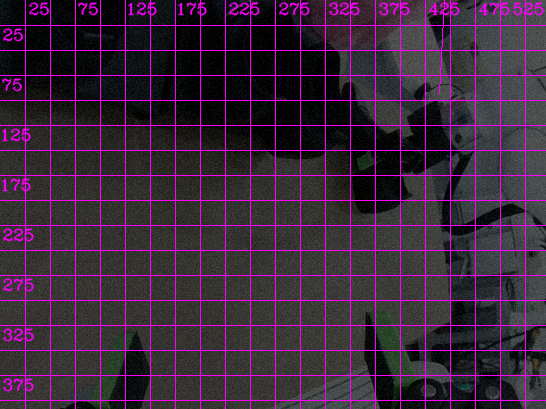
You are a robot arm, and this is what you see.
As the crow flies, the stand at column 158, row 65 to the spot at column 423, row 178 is 0.850 metres.
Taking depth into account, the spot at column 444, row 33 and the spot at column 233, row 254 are 4.191 metres apart.
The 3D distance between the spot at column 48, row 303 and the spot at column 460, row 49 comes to 4.723 metres.
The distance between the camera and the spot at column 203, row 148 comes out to 0.528 metres.
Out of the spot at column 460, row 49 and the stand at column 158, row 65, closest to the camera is the stand at column 158, row 65.
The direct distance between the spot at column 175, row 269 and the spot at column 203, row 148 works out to 0.166 metres.
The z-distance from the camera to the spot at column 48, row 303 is 0.343 metres.
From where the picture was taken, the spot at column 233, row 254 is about 0.529 metres away.
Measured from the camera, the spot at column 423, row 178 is 1.063 metres away.
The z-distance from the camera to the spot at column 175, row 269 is 0.460 metres.
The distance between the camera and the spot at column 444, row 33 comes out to 3.779 metres.
